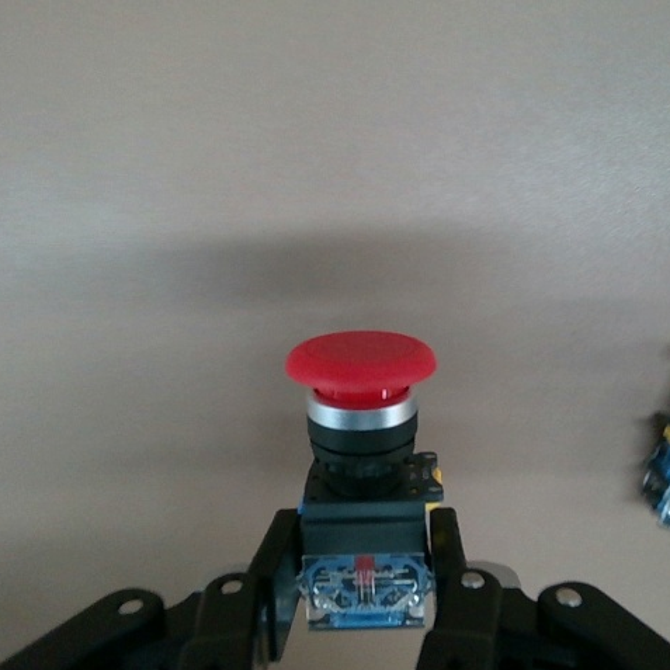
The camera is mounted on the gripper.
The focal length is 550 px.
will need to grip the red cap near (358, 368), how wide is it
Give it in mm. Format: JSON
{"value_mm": 37}
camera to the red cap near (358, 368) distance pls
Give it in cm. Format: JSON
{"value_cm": 13.2}
